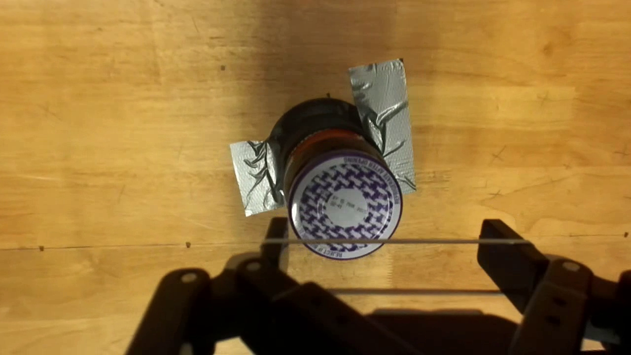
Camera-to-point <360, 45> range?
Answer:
approx. 12 in
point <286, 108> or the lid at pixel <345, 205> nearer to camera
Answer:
the lid at pixel <345, 205>
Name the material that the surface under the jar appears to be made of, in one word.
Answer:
Wood
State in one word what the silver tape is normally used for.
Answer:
Sticking
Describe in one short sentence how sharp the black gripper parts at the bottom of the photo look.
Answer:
The black gripper parts look blurry and out of focus.
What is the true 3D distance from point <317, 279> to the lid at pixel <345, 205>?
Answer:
approx. 7 in
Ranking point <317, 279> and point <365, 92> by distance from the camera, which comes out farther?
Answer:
point <317, 279>
